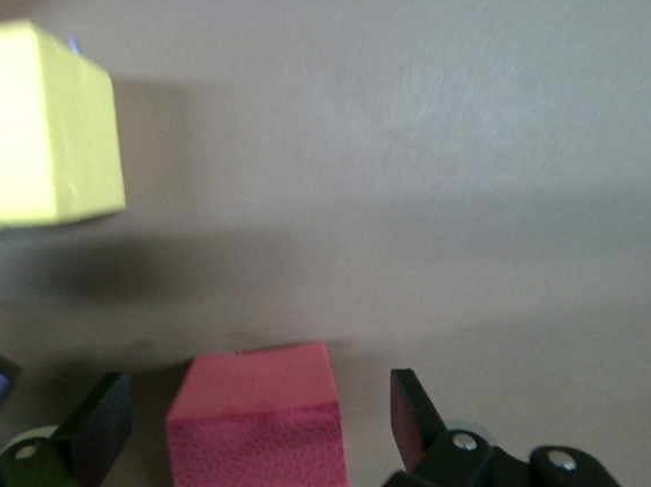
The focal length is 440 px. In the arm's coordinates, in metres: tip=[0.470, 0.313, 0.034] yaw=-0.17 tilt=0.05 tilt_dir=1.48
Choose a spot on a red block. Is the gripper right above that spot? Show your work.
Red block: pixel (254, 414)
Going straight down, the gripper lands at: (261, 375)
Gap right in the image ≈ -0.001 m
Gap up in the image ≈ -0.004 m
Image right, in the arm's axes = (cos(yaw), sin(yaw)) = (cos(-0.17), sin(-0.17)) = (0.986, -0.169)
Image up, in the arm's axes = (-sin(yaw), cos(yaw)) = (0.169, 0.986)
Move = gap right · image right + gap up · image up = -0.001 · (0.986, -0.169) + (-0.004) · (0.169, 0.986) = (-0.002, -0.004) m
Goal = tip + move = (0.470, 0.313) + (-0.002, -0.004) = (0.468, 0.309) m
Length of the move = √((-0.002)² + (-0.004)²) = 0.004 m
Lined up (within 0.02 m)? 0.004 < 0.02, so yes
